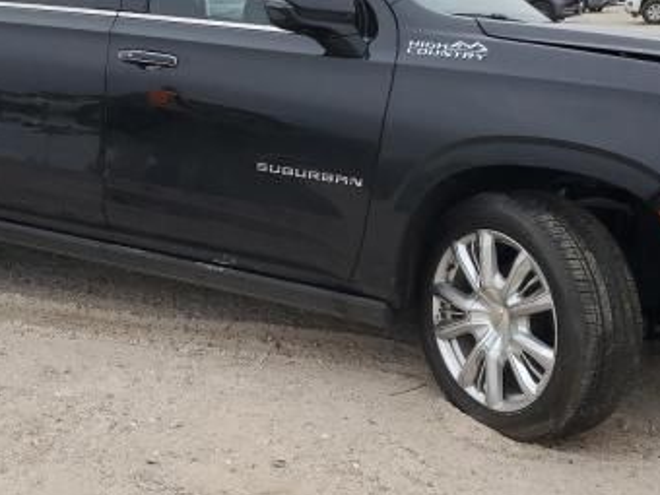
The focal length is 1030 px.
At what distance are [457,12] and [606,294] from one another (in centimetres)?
116

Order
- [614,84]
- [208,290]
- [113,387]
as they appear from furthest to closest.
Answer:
1. [208,290]
2. [113,387]
3. [614,84]

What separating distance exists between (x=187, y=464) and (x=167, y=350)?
96 centimetres

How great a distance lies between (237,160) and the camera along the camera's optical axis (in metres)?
3.65

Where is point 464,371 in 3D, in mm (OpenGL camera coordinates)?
(452, -416, -3478)

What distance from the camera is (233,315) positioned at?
14.7 feet

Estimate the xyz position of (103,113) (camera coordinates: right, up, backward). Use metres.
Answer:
(-0.86, 0.51, -3.88)

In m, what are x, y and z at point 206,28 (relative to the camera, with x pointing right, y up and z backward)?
(-0.45, 0.81, -3.74)

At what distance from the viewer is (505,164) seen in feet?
10.6

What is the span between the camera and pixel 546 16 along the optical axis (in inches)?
172

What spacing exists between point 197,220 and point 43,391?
82cm

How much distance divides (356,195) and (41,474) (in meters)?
1.34

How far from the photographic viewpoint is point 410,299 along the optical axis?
12.0 feet

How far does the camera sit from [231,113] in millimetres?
3633

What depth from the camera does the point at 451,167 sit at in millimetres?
3326

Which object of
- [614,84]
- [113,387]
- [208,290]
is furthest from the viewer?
[208,290]

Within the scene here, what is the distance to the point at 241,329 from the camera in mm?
4340

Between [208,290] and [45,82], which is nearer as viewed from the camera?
[45,82]

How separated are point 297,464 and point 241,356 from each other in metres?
0.90

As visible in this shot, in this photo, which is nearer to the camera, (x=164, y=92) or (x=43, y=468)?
(x=43, y=468)

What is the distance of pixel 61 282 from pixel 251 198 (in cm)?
168

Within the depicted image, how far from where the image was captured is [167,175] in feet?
12.4

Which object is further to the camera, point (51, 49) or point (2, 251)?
point (2, 251)
